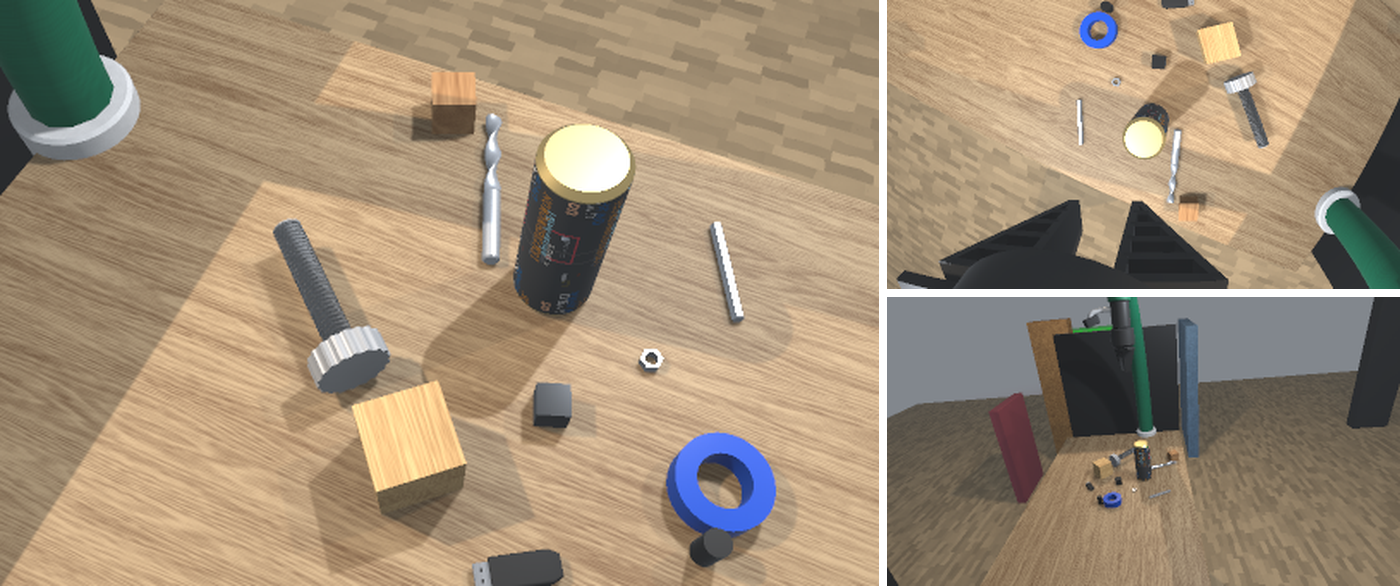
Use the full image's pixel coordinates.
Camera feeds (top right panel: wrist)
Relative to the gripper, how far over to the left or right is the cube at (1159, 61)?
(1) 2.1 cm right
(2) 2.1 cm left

(1)

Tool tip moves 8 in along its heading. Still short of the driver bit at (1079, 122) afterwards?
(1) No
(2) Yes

(2)

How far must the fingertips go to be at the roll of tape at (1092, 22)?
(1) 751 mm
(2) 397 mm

(2)

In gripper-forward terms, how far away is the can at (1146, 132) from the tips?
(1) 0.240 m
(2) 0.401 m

(1)

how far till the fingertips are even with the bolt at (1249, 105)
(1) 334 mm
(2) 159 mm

(1)

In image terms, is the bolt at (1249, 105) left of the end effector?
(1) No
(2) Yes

(1)

